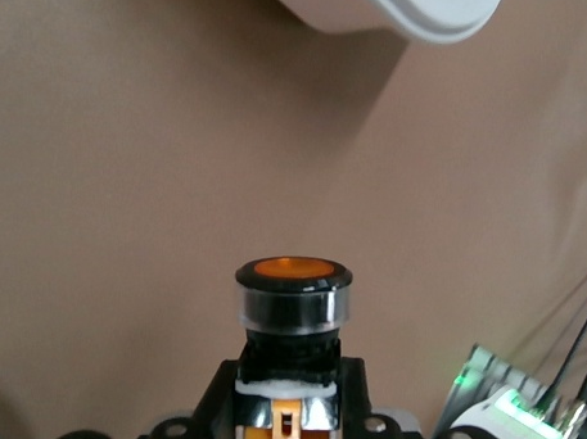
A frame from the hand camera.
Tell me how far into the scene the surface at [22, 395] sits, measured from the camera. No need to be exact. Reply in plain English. 0.35 m.
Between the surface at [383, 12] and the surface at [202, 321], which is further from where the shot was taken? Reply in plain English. That would be the surface at [202, 321].
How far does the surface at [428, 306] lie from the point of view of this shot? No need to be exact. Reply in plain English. Depth: 0.52 m.
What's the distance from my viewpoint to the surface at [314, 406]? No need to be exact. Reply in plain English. It's 0.14 m away.
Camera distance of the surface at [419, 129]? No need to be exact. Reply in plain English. I'd say 0.47 m.
